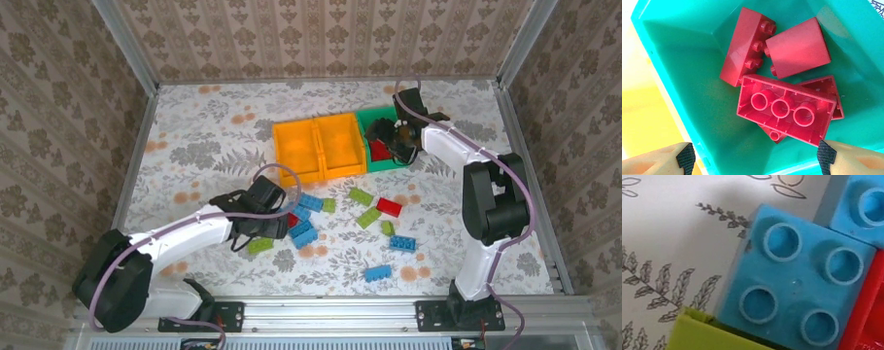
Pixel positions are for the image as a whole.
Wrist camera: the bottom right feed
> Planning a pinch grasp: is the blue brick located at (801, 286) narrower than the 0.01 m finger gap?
nope
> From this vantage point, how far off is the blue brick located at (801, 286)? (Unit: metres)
0.10
